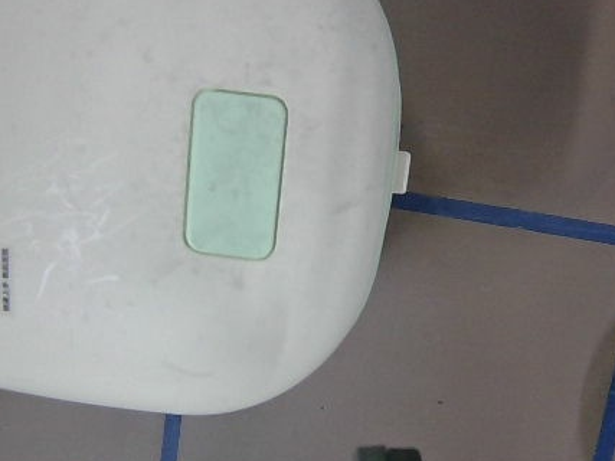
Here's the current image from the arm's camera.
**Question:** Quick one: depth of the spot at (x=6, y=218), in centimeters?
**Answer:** 19.5

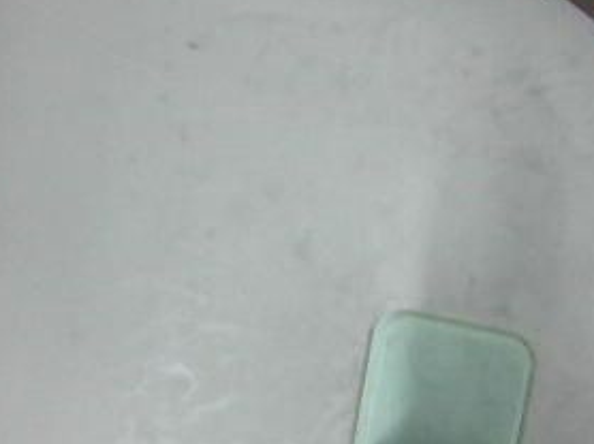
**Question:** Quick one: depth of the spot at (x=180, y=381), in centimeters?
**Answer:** 18.6

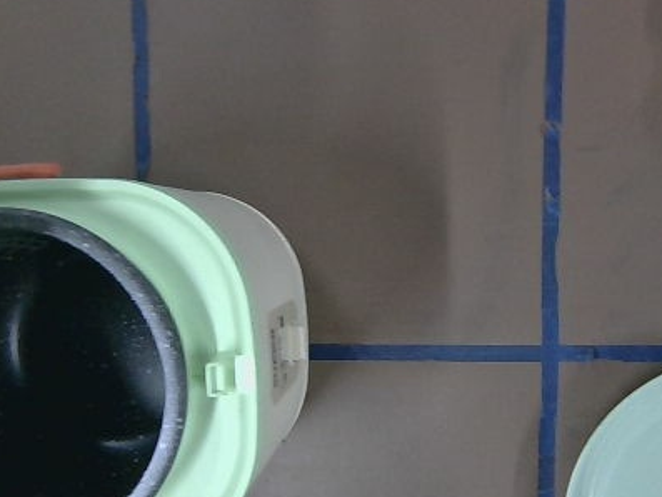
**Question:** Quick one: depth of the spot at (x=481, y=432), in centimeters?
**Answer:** 45.8

